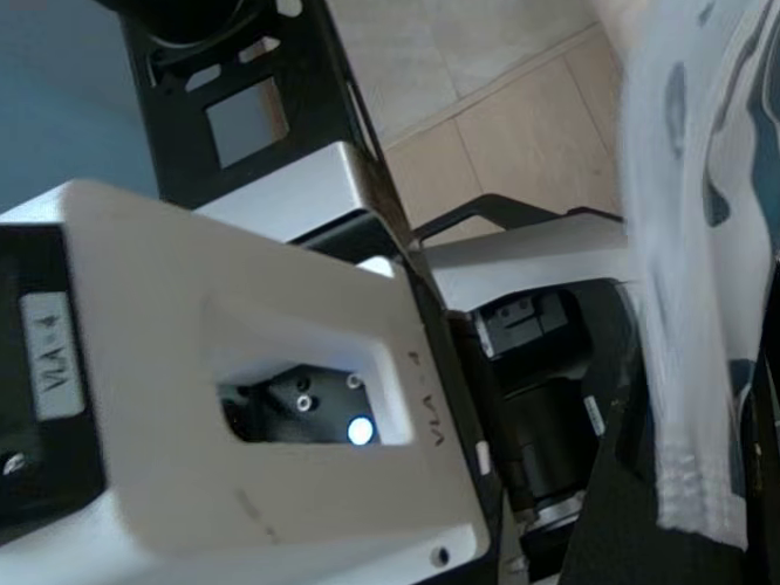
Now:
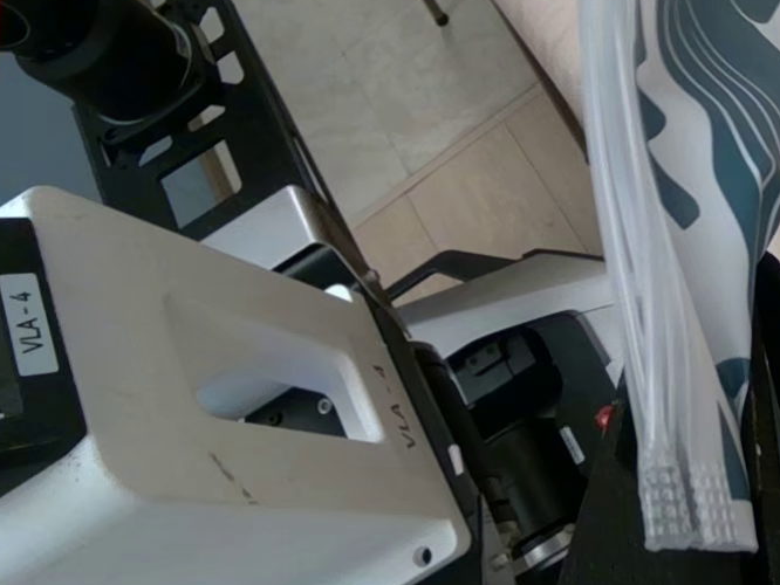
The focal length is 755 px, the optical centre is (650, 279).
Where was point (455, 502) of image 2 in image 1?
[477, 502]
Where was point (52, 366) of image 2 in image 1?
[75, 407]
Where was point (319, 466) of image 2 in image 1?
[345, 482]
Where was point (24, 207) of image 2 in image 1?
[55, 209]
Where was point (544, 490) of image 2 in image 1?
[560, 455]
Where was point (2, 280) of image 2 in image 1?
[27, 301]
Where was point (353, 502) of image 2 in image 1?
[377, 521]
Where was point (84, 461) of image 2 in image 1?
[104, 517]
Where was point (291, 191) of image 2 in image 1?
[340, 147]
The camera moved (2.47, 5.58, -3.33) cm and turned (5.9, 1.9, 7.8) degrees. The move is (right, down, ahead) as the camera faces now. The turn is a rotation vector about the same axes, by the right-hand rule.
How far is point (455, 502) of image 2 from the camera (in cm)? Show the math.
In image 1: (477, 502)
Lens distortion: small
With the camera's turn undone = (477, 502) rotated by (-5.9, -1.9, -7.8) degrees = (482, 616)
Disparity in y = 616 - 502 = 114 px
Pixels from centre = 616 - 279 = 337 px
Depth = (focal length * move down - pixels from centre * move ahead) / disparity = (755 * 5.58 - 337 * (-3.33)) / 114 = (4212.9 - (-1122.21)) / 114 = 5335.11 / 114 = 46.8 cm
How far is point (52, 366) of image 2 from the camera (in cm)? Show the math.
In image 1: (75, 407)
Lens distortion: too large to triangulate
Depth by eye: about 24.6 cm
